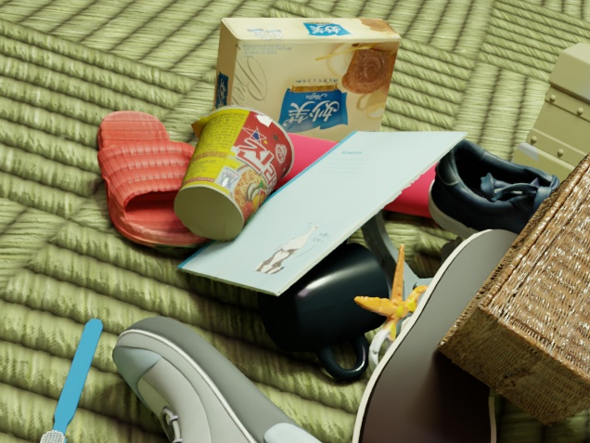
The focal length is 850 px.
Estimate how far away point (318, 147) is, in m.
0.935
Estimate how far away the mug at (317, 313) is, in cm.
77.7
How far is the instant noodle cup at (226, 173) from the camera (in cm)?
83.6
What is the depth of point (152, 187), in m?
0.867
